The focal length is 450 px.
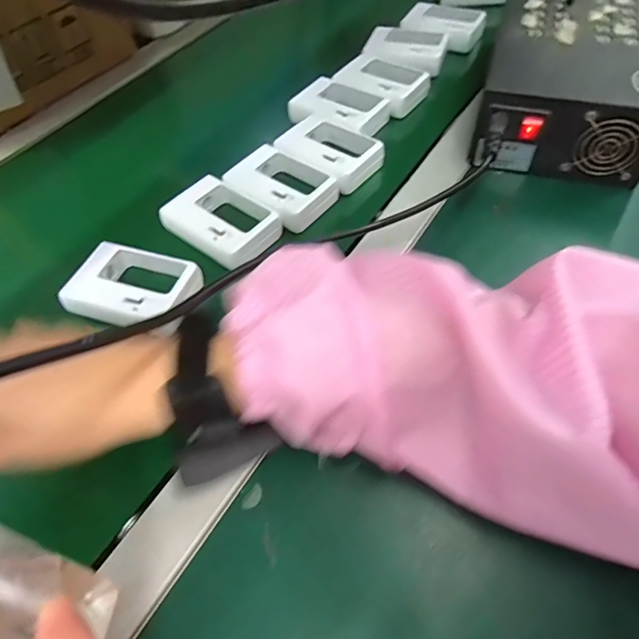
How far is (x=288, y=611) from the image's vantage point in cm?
25.4

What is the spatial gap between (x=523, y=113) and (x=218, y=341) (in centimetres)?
33.2

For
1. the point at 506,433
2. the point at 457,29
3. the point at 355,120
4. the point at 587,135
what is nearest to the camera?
the point at 506,433

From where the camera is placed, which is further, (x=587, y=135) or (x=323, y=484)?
(x=587, y=135)

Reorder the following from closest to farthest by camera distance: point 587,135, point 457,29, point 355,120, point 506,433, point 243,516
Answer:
1. point 506,433
2. point 243,516
3. point 587,135
4. point 355,120
5. point 457,29

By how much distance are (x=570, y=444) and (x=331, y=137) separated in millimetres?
390

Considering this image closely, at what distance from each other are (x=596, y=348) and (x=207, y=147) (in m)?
0.749

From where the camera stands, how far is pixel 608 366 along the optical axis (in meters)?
0.201

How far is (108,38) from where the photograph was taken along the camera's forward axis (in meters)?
0.579

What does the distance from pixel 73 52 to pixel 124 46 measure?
0.077 meters

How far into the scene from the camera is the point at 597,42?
0.417 m

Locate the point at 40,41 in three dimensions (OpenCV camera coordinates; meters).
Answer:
(-0.321, -0.320, 0.520)

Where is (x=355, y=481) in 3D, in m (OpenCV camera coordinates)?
(0.023, 0.104, 0.289)

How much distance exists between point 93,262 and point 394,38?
0.443 metres

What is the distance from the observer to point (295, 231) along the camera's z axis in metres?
0.414

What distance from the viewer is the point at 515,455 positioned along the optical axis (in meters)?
0.232

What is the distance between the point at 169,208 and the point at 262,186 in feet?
0.283

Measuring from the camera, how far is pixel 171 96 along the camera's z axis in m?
0.730

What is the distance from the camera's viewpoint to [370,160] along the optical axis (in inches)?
17.32

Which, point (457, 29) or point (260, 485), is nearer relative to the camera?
point (260, 485)

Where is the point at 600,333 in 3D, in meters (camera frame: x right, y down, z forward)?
(0.130, 0.007, 0.209)

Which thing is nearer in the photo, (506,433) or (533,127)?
(506,433)

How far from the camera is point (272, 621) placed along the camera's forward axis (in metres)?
0.250
